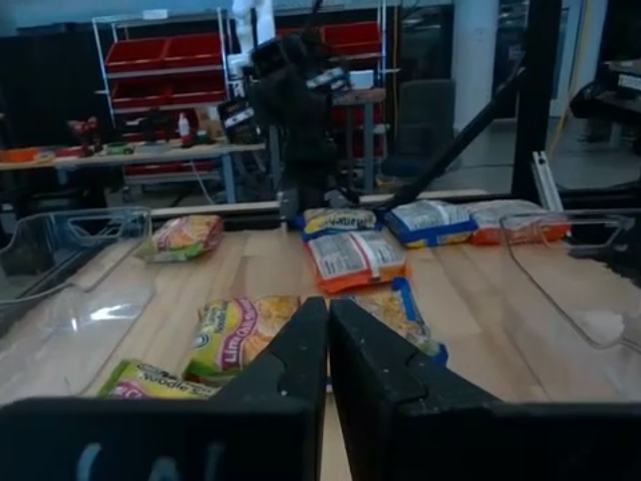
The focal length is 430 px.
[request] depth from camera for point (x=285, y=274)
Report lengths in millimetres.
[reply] Roughly 587 mm.
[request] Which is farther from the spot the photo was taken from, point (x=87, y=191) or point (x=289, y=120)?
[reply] Point (x=87, y=191).
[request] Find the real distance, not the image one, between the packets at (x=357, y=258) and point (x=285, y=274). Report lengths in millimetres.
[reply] Roughly 107 mm.
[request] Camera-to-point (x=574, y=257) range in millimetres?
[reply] Roughly 605 mm.
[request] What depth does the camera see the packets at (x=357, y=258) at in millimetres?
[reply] Roughly 541 mm.
